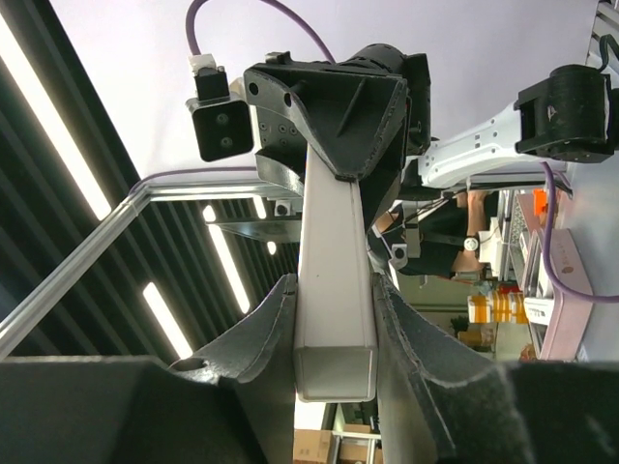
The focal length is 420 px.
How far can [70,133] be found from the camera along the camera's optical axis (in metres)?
2.220

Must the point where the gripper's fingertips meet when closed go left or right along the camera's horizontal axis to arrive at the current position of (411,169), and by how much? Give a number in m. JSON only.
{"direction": "right", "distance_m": 0.140}

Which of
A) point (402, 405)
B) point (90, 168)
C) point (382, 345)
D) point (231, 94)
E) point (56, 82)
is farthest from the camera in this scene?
point (90, 168)

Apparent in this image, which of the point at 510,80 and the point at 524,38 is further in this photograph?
the point at 510,80

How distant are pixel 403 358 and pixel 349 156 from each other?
0.129 meters

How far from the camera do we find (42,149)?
2105 mm

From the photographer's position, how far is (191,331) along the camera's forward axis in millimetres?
3449

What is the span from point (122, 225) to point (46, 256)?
5.069 feet

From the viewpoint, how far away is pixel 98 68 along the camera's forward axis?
2.783ft

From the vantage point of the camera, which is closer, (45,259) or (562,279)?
(562,279)

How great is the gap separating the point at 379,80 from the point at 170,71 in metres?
0.700

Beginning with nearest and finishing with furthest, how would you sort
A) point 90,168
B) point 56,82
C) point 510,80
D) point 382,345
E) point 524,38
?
point 382,345, point 524,38, point 510,80, point 56,82, point 90,168

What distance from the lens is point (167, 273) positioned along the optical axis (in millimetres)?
3154

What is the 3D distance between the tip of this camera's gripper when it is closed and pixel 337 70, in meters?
0.149

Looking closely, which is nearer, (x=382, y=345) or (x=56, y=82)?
(x=382, y=345)

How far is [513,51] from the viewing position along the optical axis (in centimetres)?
65.5

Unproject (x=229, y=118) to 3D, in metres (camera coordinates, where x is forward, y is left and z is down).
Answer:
(0.305, 0.056, -0.082)

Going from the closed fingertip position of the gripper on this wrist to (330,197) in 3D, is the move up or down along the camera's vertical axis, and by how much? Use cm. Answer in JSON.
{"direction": "up", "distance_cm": 3.2}

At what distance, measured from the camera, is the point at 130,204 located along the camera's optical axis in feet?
3.169

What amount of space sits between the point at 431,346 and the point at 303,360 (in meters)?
0.050

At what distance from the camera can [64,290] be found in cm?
81.6

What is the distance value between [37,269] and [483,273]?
215.7 cm

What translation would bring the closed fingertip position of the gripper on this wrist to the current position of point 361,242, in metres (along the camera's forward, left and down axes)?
(0.001, -0.009, -0.014)

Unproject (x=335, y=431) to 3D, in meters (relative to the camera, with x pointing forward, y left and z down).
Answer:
(3.508, -0.222, 1.687)

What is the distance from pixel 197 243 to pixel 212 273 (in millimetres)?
333

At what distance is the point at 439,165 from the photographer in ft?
1.810

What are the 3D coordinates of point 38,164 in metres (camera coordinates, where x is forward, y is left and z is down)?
(2.119, 1.311, -0.327)
